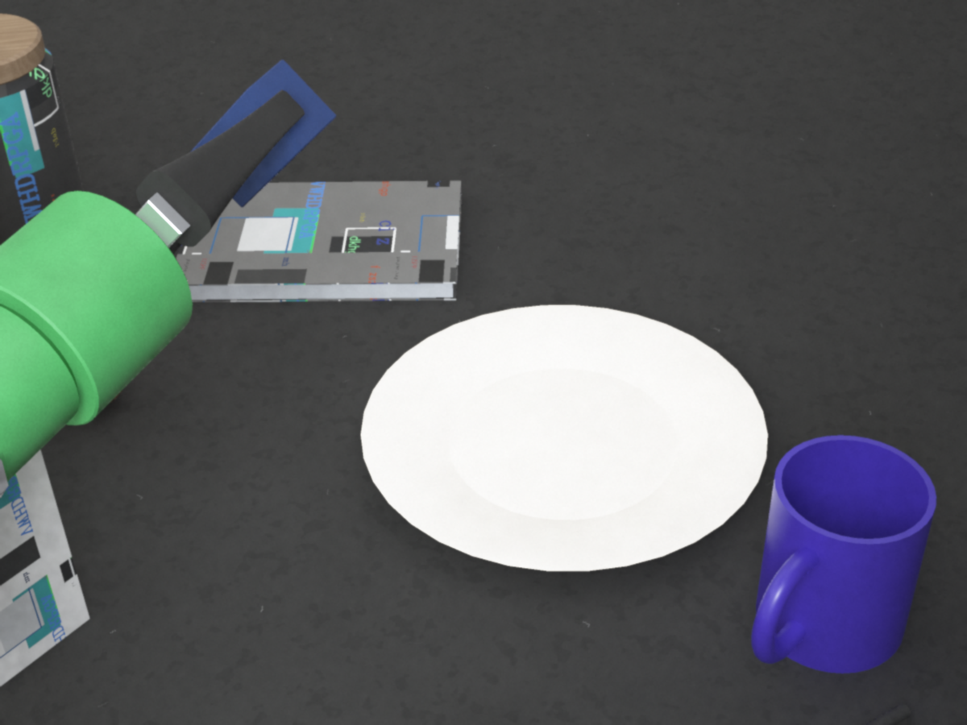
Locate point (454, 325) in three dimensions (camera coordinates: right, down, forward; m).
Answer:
(-0.017, -0.022, 0.826)

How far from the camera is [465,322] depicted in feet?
2.718

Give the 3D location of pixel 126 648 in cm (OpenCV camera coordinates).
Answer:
(-16.9, 13.5, 65.7)

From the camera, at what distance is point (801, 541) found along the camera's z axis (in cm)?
60.1

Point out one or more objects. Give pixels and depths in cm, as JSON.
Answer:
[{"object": "plate", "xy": [564, 437], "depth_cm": 76.3}]

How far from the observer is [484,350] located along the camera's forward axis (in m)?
0.814

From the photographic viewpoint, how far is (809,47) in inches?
45.07

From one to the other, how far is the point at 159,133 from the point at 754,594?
1.986 feet

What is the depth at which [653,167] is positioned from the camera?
99.7 cm

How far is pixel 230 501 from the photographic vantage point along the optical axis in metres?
0.734

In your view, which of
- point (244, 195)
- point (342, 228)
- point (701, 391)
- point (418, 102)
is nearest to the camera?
point (244, 195)

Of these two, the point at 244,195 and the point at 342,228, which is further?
the point at 342,228

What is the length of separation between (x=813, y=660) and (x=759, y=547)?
0.078m

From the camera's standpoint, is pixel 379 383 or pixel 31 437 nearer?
pixel 31 437

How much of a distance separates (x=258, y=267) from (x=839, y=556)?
438 millimetres

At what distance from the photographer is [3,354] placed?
0.465m

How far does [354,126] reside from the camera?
1.054 metres

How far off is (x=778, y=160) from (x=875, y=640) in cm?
46.4
